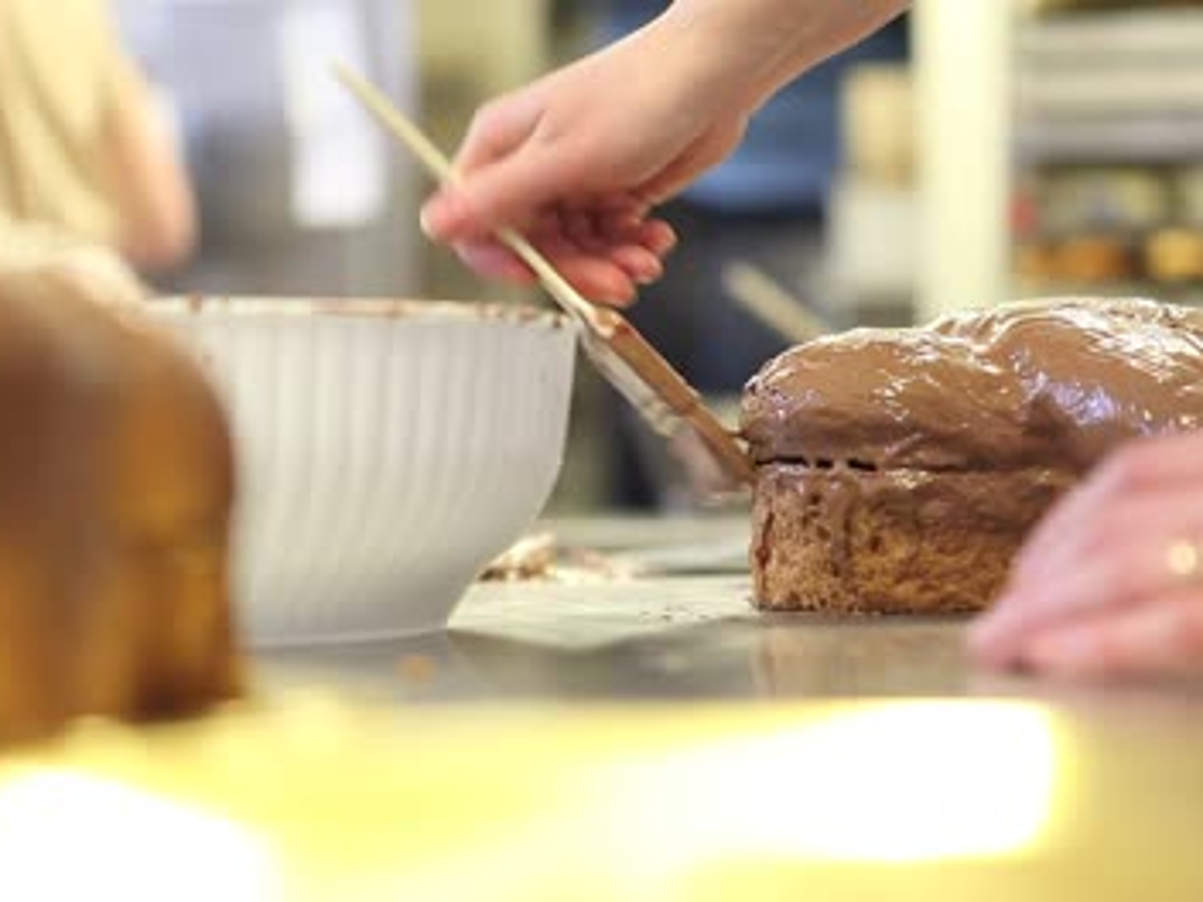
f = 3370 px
Can you tell how far the white ceramic bowl is from the camera in feet? Use a full sentence.
=> The white ceramic bowl lies at roughly 4 feet from the camera.
How far from the camera would you say the wooden spatula at (592, 319) is in feet? Use a full sentence.
=> Looking through the camera, the wooden spatula at (592, 319) is about 5 feet away.
